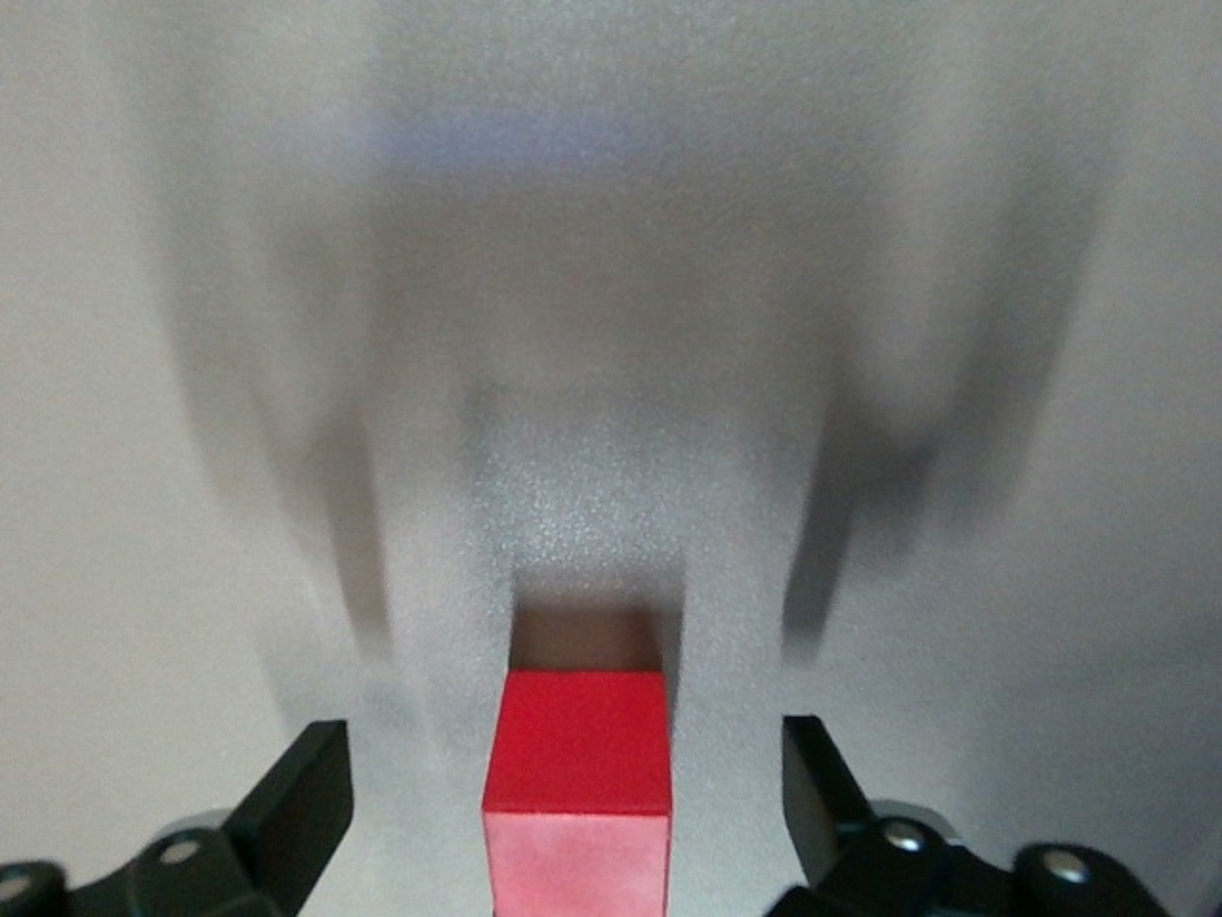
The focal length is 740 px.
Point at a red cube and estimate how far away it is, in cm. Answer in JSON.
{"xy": [579, 772], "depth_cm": 14.1}
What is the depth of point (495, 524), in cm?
14.9
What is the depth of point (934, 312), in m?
0.126
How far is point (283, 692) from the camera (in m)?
0.172
